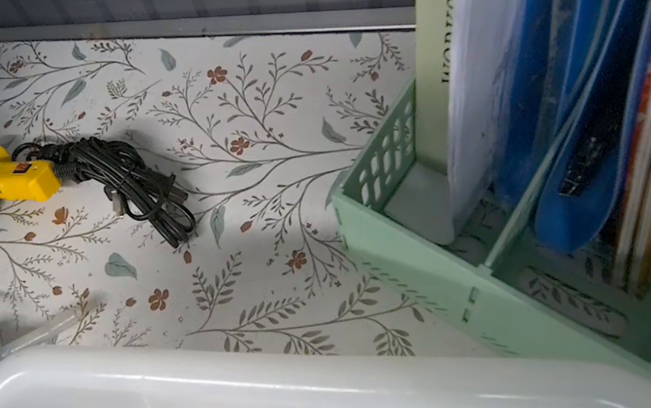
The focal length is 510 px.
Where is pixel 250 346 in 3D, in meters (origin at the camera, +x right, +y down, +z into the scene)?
(-0.053, 0.092, 0.344)

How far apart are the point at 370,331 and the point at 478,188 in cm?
10.5

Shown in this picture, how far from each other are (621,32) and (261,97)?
0.920 feet

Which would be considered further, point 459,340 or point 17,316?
point 17,316

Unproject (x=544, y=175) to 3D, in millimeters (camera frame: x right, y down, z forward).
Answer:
(103, -12, 275)

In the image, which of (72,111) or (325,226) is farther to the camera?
(72,111)

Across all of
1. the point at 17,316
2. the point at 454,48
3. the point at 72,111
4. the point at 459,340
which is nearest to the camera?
the point at 454,48

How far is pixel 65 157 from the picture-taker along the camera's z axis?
16.25 inches

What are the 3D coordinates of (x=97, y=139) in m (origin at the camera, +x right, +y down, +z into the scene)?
(-0.198, -0.053, 0.413)

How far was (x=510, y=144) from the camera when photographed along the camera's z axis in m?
0.298

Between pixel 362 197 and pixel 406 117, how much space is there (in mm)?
56

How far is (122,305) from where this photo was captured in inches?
14.55

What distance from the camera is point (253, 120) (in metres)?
0.427

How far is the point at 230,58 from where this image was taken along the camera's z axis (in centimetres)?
46.2

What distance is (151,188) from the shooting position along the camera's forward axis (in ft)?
1.287

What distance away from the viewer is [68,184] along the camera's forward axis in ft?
1.400

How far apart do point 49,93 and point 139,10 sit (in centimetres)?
13.2

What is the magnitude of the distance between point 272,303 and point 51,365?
0.527ft

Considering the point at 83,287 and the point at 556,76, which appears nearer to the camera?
the point at 556,76

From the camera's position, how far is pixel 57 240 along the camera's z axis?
1.319ft

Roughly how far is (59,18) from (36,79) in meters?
0.108

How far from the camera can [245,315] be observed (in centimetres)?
35.4

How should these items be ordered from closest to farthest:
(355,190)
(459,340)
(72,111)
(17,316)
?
(355,190) → (459,340) → (17,316) → (72,111)
